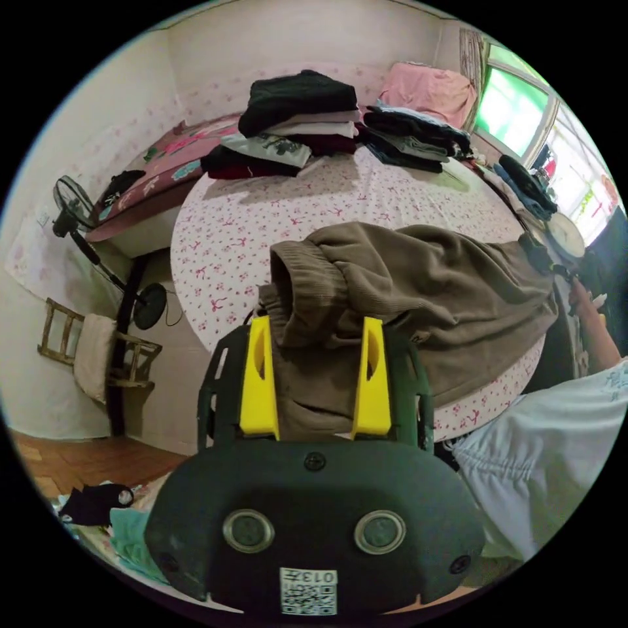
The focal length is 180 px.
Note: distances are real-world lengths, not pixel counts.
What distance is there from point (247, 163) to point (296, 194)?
17.3 cm

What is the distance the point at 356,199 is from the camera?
38.9 cm

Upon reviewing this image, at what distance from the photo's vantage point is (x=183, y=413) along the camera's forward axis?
0.920 meters

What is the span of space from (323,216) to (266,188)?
0.199m

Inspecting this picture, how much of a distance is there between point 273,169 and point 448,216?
496mm

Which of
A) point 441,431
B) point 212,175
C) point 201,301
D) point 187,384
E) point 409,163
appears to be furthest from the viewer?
point 187,384

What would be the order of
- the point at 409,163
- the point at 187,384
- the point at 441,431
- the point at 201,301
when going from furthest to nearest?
the point at 187,384 > the point at 409,163 > the point at 201,301 > the point at 441,431

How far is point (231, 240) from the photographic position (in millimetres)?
343

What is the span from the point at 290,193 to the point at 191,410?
1.276m

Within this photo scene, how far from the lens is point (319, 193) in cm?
39.5

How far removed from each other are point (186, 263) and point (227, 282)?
128 millimetres

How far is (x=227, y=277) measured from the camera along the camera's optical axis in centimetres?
31.2

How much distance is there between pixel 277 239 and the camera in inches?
13.44

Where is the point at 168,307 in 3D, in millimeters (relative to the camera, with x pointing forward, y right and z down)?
(1145, -1143, -87)

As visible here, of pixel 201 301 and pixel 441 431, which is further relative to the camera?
pixel 201 301

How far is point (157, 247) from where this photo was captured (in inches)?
41.54

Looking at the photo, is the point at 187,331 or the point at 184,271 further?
the point at 187,331

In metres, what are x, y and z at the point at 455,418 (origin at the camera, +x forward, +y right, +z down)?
(0.229, 0.234, 0.168)

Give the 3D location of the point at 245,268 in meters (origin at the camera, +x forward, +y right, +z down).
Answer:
(0.318, -0.131, -0.093)

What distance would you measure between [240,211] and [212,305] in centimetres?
24.5

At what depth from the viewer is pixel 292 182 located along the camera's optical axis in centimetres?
41.4

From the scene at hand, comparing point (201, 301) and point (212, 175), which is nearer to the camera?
point (201, 301)

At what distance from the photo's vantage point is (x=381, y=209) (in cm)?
37.9
